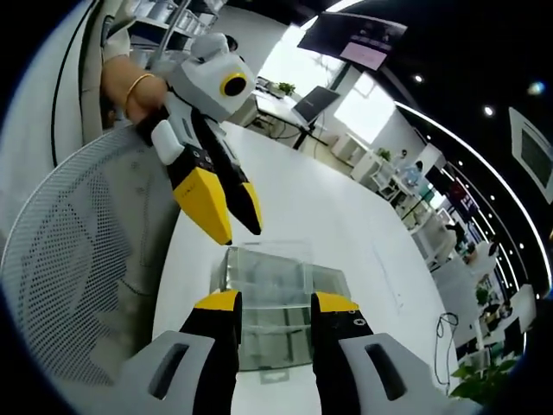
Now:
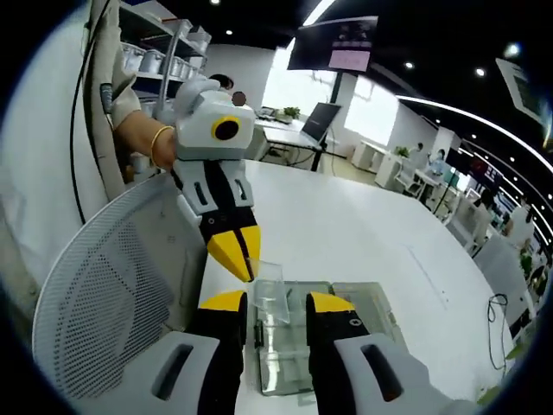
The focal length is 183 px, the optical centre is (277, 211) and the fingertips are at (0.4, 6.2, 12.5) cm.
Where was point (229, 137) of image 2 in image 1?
[234, 94]
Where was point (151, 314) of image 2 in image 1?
[108, 268]
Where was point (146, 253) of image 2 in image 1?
[112, 204]
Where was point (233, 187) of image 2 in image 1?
[222, 143]
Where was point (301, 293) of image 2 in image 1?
[272, 268]
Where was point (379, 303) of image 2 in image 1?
[341, 290]
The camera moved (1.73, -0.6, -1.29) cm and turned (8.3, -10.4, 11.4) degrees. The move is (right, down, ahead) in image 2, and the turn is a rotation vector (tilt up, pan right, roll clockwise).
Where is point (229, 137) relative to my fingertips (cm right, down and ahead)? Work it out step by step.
Match in image 1: (234, 94)
Lens distortion: too large to triangulate
Depth: about 15.6 cm
Right of the camera: about -4.4 cm
Down from the camera: about -7.0 cm
From the fingertips = (right, down, depth) - fingertips = (-4.4, -7.0, 15.6) - (0.4, 6.2, 12.5) = (-4.8, -13.2, 3.1) cm
Is that point where the fingertips would close? no
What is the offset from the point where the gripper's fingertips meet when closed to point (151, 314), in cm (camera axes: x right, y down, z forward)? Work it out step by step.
Match in image 1: (108, 268)
Lens distortion: too large to triangulate
Depth: about 17.2 cm
Right of the camera: about -16.7 cm
Down from the camera: about 13.6 cm
From the fingertips = (right, down, depth) - fingertips = (-16.7, 13.6, 17.2) - (0.4, 6.2, 12.5) = (-17.1, 7.4, 4.7) cm
Is that point where the fingertips would close? no
